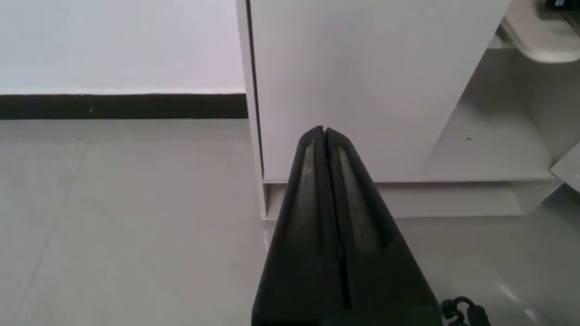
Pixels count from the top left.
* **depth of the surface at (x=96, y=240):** 62.9 centimetres.
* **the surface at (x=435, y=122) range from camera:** 44.5 centimetres.
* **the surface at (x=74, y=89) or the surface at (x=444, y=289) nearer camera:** The surface at (x=444, y=289).
